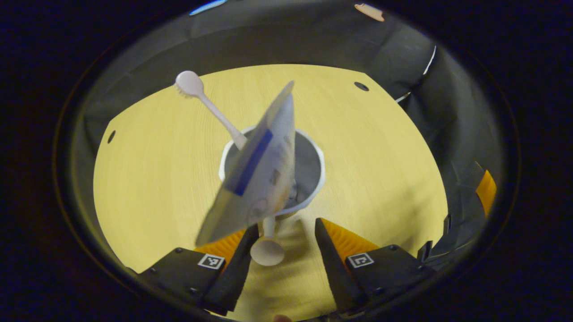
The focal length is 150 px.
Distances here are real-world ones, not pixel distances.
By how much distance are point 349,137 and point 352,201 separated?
0.497 ft

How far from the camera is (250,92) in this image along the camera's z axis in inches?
12.09

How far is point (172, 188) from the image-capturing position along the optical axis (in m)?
0.195

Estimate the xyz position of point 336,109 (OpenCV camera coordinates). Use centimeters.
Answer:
(12.2, -15.1, 31.4)

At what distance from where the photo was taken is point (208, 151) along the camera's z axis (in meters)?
0.232

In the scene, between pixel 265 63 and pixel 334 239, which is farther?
pixel 265 63

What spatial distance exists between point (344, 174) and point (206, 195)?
24.1 cm

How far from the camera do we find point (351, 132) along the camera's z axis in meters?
0.289

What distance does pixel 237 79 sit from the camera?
0.331 metres

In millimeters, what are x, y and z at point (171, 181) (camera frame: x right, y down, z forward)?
(-212, 37, 200)

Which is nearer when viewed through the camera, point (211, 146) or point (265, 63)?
point (211, 146)

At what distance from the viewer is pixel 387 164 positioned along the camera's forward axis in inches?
10.50

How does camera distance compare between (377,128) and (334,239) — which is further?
(377,128)

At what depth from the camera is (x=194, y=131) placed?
0.247 m

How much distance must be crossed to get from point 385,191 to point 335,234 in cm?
21.3

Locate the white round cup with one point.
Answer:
[313,179]

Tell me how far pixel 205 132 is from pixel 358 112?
37.3 cm

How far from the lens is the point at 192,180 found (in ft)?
0.679

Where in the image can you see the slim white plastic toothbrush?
(223, 119)
